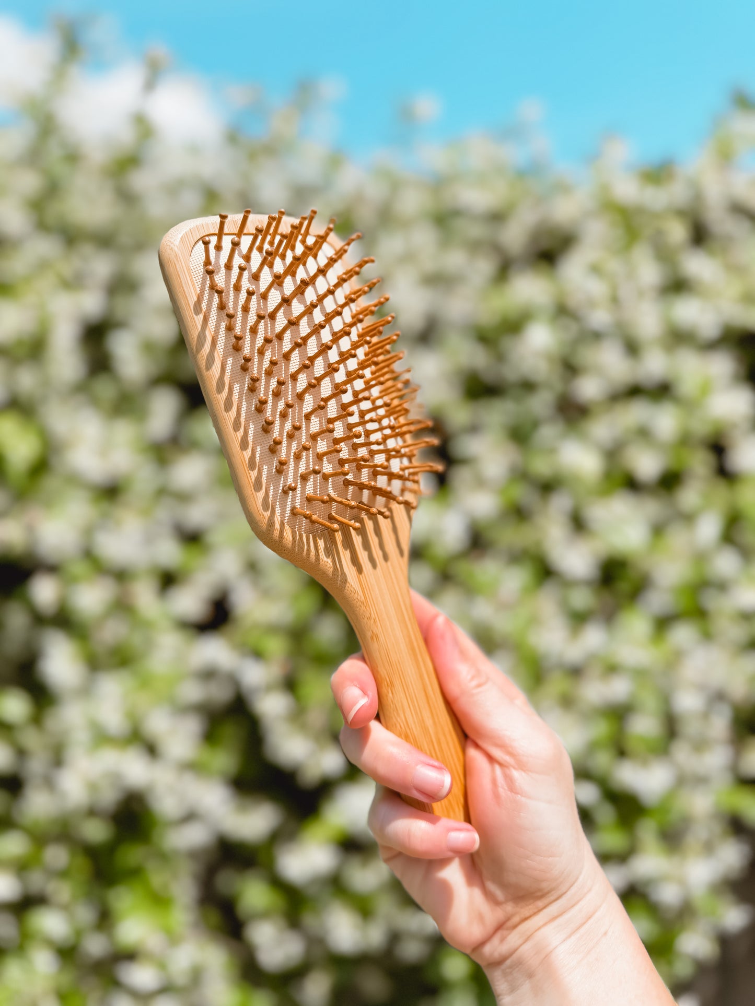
Along the camera's viewing axis, the bamboo paddle brush is thirty-seven centimetres out.
Measured across, the bamboo paddle brush comes to seven centimetres.
Lengthwise, the bamboo paddle brush comes in at around twenty-four centimetres.
